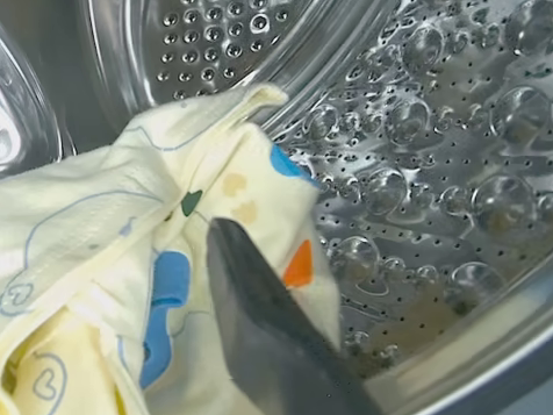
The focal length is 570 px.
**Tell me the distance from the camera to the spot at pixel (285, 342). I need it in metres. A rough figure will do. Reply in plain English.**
I'd say 0.08 metres.

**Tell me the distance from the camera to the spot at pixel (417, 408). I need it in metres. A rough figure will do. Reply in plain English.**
I'd say 0.18 metres.

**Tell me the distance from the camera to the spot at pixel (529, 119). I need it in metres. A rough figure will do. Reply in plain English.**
I'd say 0.28 metres.

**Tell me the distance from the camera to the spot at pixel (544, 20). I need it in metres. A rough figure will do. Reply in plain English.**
I'd say 0.28 metres.

